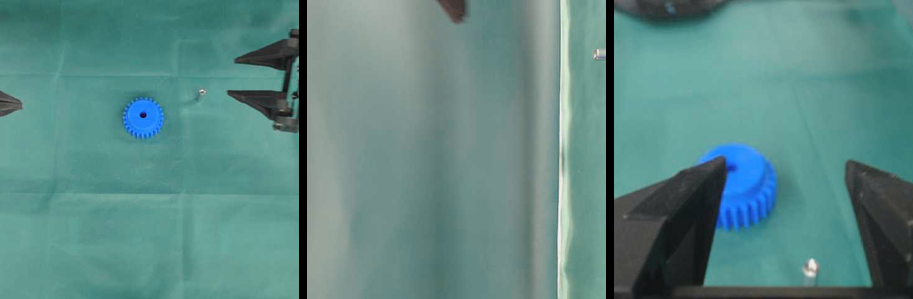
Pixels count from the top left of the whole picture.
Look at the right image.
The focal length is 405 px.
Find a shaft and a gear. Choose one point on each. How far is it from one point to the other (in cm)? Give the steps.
Shaft: at (810, 267), depth ~ 29.2 cm
Gear: at (743, 184), depth ~ 34.9 cm
Offset in the image plane ~ 7.8 cm
Depth offset = 34.9 - 29.2 = 5.7 cm
Total distance = sqrt(offset in the image plane**2 + depth offset**2) = sqrt(7.8**2 + 5.7**2) = 9.7 cm
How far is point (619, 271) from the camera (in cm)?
7.8
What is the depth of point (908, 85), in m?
0.53
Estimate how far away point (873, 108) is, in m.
0.49
